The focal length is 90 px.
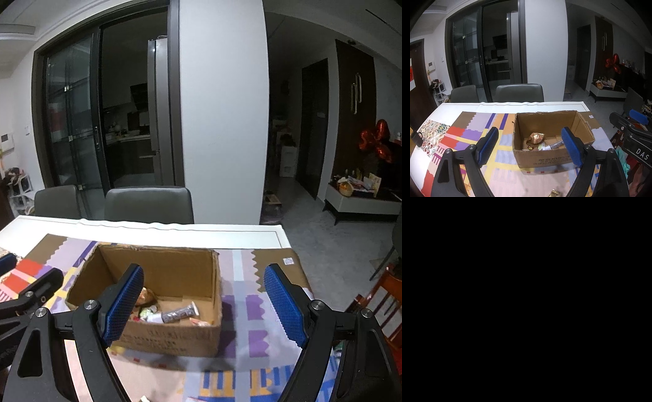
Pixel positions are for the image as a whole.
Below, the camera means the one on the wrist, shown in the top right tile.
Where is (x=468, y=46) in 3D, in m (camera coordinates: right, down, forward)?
(-1.070, -0.975, 1.125)

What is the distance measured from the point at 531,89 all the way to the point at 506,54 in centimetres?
305.0

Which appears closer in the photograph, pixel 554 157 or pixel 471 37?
pixel 554 157

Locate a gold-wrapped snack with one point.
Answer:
(554, 193)

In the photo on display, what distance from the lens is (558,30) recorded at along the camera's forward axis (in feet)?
3.079

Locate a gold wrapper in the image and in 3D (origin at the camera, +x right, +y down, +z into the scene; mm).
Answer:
[536, 138], at (25, 130, 331)

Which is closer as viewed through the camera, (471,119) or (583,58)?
(471,119)

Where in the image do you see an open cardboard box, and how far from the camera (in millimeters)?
[554,157], 225 millimeters

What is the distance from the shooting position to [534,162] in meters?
0.243

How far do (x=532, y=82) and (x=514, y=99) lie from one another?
2.449ft

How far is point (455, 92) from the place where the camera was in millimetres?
735

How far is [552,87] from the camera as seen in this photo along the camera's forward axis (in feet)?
4.602

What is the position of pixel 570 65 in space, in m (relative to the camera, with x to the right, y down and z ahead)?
(1.530, -1.425, 3.051)

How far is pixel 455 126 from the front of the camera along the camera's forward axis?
446 mm

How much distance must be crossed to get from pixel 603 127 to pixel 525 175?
169.1 centimetres

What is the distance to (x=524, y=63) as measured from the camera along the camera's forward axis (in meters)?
1.225

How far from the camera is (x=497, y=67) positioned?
10.073ft

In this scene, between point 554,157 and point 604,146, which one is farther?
point 604,146

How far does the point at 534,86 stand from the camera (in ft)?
2.233

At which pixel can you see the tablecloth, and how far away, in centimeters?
(470, 136), 39.5 centimeters

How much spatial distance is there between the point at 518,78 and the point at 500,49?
2431 mm
